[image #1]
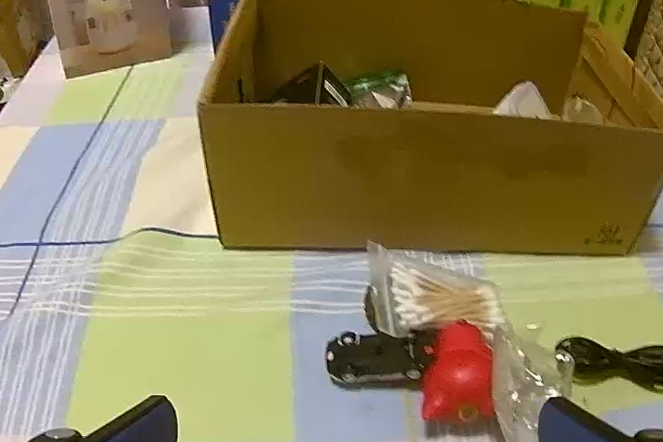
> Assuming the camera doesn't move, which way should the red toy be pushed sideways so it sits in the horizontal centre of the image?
left
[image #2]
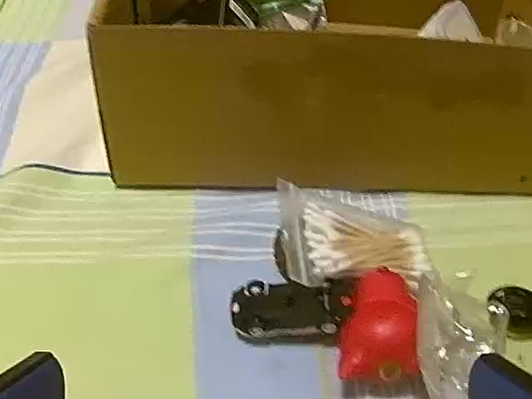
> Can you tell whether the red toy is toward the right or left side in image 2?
right
